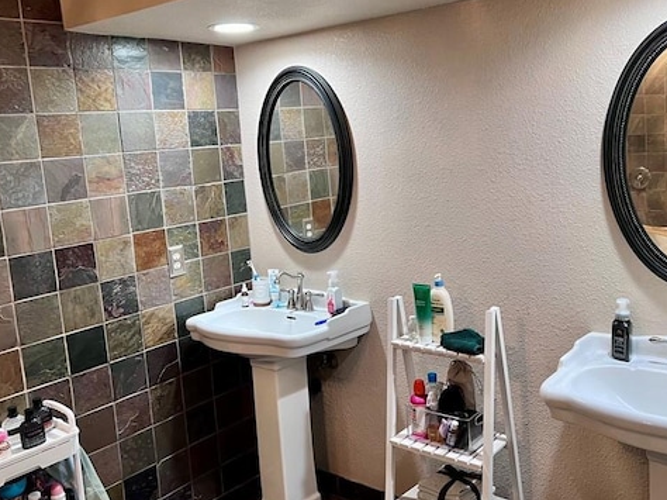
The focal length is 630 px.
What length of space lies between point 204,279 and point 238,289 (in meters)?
0.21

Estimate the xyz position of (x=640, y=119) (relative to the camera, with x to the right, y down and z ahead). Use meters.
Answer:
(0.90, -0.38, 1.78)

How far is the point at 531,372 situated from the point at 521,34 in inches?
44.3

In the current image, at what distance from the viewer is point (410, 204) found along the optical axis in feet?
7.68

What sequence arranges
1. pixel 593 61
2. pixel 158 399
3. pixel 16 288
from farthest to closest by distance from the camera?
pixel 158 399
pixel 16 288
pixel 593 61

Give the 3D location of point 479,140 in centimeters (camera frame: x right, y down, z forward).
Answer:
(50, -38, 212)

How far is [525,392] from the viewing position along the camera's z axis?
2.16 m

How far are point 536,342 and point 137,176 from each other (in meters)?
1.62

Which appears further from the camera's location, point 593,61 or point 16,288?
point 16,288

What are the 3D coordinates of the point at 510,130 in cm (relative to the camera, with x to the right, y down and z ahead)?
(59, -40, 204)

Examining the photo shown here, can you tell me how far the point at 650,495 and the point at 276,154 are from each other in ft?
6.14

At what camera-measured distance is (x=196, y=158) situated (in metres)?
2.69

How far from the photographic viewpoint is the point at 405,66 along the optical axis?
89.0 inches

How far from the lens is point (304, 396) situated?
103 inches

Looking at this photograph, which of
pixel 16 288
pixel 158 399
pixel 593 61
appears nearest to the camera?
pixel 593 61

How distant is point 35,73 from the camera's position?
2.17m

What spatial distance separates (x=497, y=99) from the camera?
205 cm

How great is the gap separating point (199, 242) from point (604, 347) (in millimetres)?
1668

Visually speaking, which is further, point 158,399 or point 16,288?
point 158,399

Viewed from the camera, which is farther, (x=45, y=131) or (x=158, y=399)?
(x=158, y=399)

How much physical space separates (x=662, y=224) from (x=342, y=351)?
1385 mm

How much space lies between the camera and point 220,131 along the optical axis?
278cm

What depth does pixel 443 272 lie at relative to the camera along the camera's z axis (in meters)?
2.29
